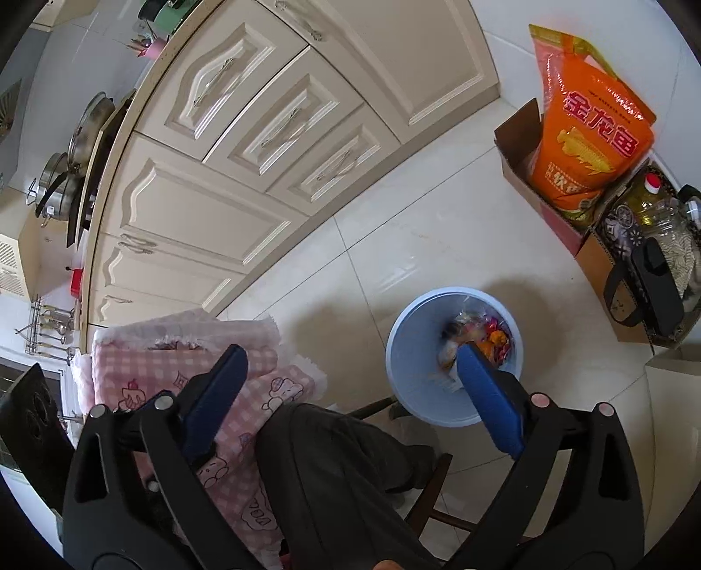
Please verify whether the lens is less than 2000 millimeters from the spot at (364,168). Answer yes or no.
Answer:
yes
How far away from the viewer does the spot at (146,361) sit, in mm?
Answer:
270 millimeters
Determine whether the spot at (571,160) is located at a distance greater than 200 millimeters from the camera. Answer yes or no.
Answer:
yes
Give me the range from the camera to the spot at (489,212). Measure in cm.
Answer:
69 centimeters
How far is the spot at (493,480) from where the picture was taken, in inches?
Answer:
19 inches
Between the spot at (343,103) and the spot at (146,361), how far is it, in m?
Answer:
0.70 meters
